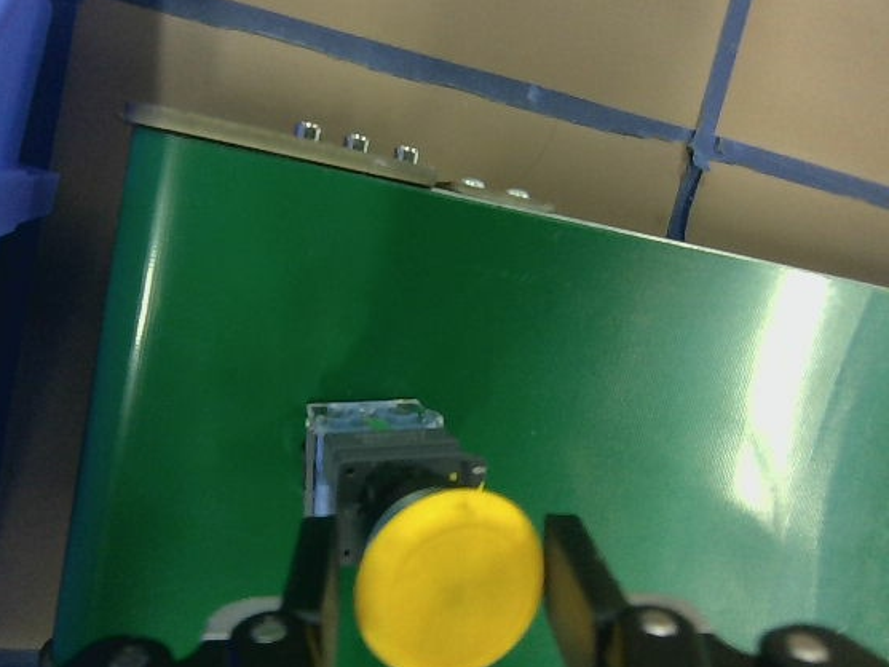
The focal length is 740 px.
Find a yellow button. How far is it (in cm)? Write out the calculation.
Position in the image: (447, 595)
Edges: (356, 582), (541, 582)
Apparent span = 541 - 356 = 185 px
Real span ≈ 3.6 cm
Depth = focal length × real span / apparent span = 740 × 3.6 / 185 = 14.4 cm
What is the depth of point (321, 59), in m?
0.249
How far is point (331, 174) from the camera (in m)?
0.194
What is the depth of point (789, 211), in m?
0.303
